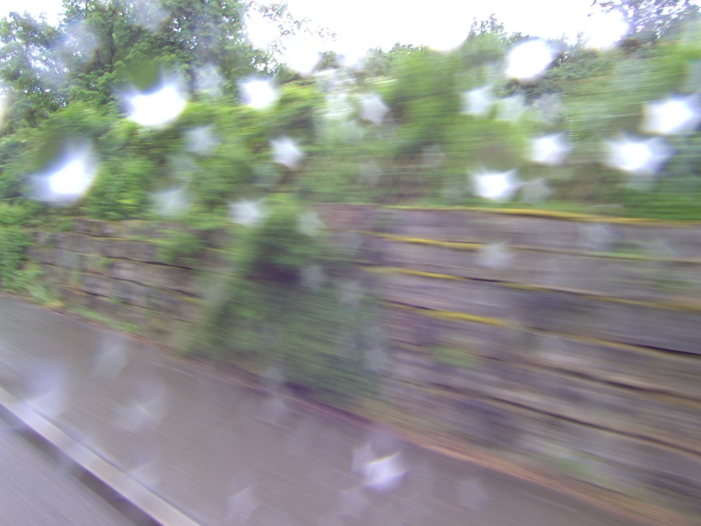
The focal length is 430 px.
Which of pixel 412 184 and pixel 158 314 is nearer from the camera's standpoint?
pixel 412 184

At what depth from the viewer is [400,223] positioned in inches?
196

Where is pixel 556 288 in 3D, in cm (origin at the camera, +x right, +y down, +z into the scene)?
(187, 23, 385)

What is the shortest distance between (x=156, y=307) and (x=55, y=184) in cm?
619

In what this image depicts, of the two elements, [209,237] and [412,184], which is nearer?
[412,184]

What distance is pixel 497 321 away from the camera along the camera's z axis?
402 cm

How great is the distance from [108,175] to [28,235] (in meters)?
2.80

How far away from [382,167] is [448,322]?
2.30 m

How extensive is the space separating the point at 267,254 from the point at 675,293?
13.3 ft

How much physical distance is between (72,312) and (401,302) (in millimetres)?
6793

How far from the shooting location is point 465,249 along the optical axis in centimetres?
432

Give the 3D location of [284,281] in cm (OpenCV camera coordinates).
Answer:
(-80, 22, 528)

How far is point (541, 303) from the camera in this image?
381 centimetres

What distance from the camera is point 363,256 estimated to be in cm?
503

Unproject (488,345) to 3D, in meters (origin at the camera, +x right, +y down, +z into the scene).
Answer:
(1.28, 0.74, 3.95)

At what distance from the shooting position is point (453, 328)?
4.14 meters

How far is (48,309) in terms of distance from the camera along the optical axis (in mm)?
8516

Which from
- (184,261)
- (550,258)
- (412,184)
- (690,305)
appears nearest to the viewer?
(690,305)

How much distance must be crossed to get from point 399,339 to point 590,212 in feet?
7.55

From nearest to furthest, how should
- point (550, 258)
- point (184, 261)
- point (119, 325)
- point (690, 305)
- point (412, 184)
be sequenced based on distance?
point (690, 305)
point (550, 258)
point (412, 184)
point (184, 261)
point (119, 325)

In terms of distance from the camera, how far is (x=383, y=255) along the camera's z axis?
4.91 metres

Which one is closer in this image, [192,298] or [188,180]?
[192,298]

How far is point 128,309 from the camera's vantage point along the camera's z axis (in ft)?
23.8
